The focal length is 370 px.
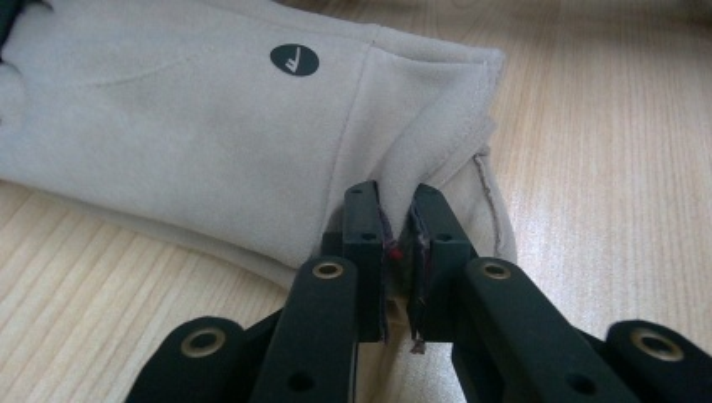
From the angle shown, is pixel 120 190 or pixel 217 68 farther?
pixel 217 68

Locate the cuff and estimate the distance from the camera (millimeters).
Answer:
(437,151), 110 millimeters

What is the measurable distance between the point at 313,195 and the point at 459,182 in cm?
4.5

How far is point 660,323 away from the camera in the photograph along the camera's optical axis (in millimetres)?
106

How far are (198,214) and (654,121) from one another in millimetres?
172

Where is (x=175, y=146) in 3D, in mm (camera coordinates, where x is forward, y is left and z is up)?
(109, 54, 17)

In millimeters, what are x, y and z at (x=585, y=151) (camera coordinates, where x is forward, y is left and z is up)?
(137, -87, 19)

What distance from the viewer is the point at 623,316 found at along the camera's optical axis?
0.350 ft

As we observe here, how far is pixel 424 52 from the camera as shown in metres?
0.141

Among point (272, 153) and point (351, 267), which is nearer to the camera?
point (351, 267)

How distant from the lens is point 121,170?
104 millimetres

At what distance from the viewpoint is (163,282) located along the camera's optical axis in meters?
0.111

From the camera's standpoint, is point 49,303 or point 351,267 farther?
point 49,303

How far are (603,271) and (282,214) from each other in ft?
0.330

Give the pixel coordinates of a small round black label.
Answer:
(294, 61)

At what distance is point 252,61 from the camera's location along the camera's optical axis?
13.1 cm

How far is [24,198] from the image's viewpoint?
0.125m

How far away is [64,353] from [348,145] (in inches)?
3.95

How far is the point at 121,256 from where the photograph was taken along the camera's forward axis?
115mm
